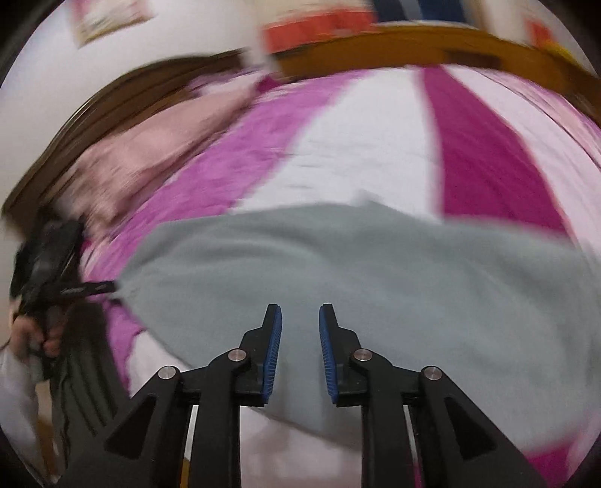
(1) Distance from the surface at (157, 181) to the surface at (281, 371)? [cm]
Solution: Taking depth into account, the surface at (281, 371) and the surface at (157, 181) are 70.5 cm apart.
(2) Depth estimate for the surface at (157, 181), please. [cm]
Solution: From the viewpoint of this photo, the surface at (157, 181) is 60.8 cm away.
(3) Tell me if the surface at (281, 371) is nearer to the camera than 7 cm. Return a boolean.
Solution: False
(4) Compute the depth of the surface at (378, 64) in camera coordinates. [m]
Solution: The estimated depth of the surface at (378, 64) from the camera is 1.467 m.
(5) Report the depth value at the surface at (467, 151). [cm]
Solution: The z-distance from the camera to the surface at (467, 151) is 24.4 cm.
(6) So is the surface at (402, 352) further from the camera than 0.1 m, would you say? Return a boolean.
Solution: True
